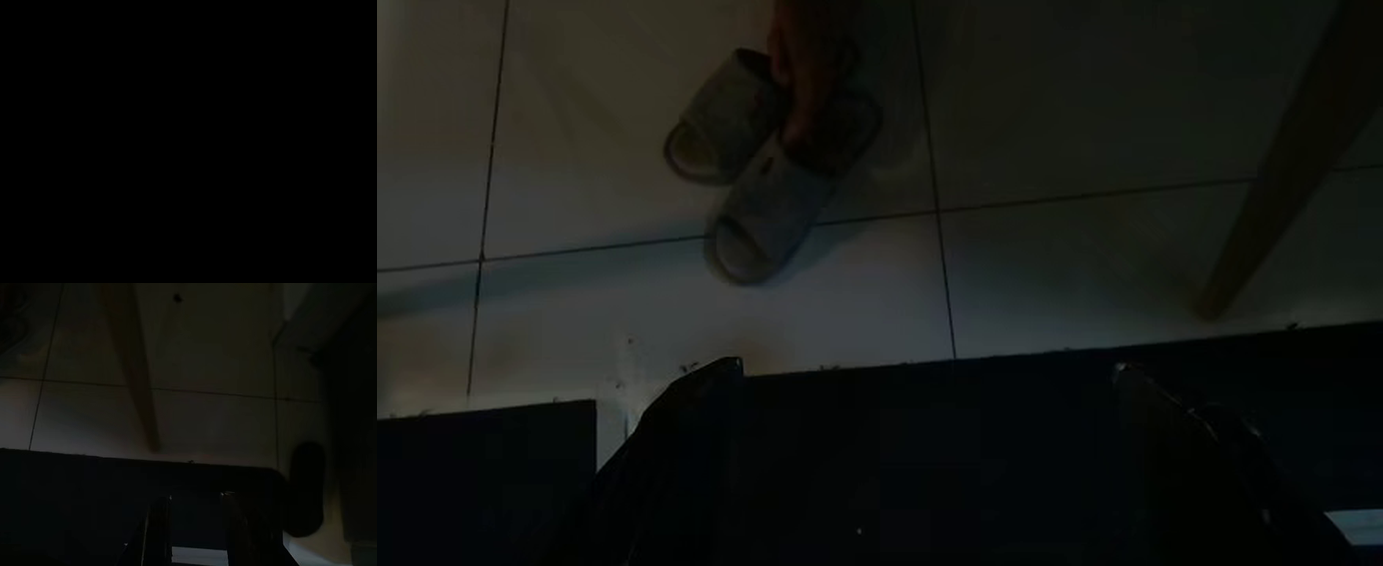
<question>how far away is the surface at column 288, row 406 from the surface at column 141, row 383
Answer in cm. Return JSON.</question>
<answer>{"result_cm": 36.5}</answer>
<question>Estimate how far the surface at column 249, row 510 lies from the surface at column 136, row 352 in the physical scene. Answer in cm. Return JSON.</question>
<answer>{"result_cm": 17.9}</answer>
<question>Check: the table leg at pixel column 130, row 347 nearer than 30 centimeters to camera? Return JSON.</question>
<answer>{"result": true}</answer>
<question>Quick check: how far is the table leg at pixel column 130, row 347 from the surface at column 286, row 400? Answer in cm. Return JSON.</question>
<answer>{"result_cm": 40.4}</answer>
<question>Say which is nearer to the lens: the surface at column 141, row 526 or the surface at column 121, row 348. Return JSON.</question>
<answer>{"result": "surface at column 141, row 526"}</answer>
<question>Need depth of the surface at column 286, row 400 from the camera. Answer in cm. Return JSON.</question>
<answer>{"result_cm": 57.3}</answer>
